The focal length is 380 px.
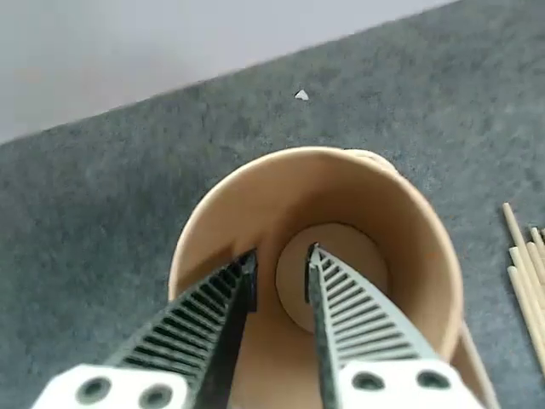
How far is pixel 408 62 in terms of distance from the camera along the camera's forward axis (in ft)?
1.036

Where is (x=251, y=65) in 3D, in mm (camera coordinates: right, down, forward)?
(-18, -123, 339)

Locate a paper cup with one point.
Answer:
(341,196)

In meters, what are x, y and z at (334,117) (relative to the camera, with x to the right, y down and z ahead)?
(0.050, -0.071, 0.311)

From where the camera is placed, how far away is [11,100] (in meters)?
0.327

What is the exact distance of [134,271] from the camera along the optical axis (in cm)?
30.0

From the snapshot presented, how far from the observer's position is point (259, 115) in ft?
1.060

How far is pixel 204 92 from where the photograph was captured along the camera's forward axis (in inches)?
13.33

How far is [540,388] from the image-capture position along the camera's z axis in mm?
233

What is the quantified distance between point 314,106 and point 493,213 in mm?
155

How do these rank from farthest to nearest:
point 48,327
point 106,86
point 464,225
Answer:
point 106,86 > point 48,327 > point 464,225

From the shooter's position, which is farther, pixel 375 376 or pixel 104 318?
pixel 104 318

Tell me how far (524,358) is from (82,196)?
34.5 cm

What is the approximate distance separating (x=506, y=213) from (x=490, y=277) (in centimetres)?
4.6

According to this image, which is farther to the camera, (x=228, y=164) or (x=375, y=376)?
(x=228, y=164)

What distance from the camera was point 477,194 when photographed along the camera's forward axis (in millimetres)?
276

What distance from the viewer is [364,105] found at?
31.1 cm

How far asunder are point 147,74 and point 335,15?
16.7 cm
